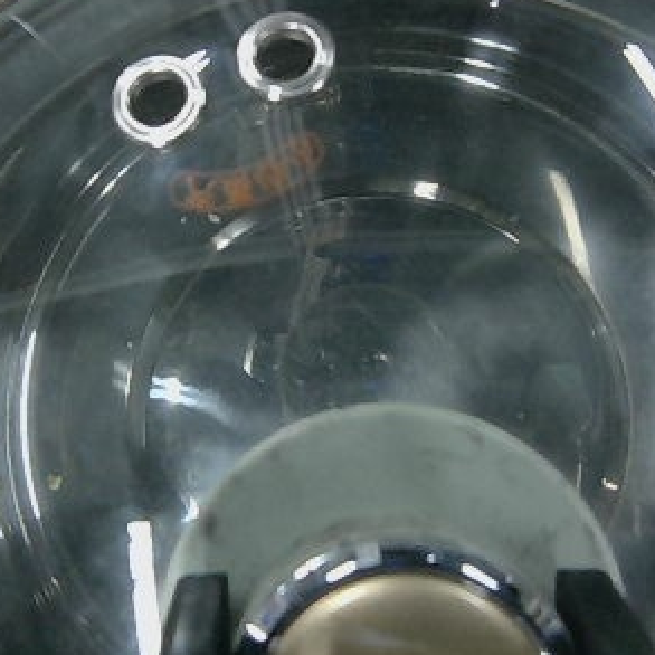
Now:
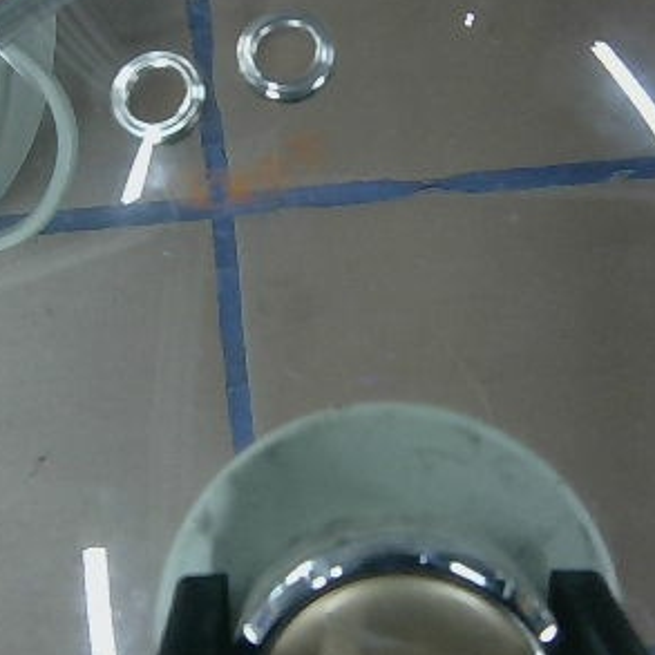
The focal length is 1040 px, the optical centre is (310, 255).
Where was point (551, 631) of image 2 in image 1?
moved
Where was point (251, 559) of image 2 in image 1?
moved
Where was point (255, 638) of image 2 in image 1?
moved
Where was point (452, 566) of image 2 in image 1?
moved
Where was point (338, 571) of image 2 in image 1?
moved
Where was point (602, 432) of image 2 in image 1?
out of view
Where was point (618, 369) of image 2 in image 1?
out of view
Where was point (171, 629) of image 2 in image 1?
on the gripper
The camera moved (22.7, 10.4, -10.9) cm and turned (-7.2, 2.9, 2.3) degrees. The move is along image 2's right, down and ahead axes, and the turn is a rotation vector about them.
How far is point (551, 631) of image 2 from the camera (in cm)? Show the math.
In image 1: it moved, so can't triangulate
Depth: about 13.6 cm
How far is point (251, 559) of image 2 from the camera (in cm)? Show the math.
In image 1: it moved, so can't triangulate
Depth: about 14.7 cm
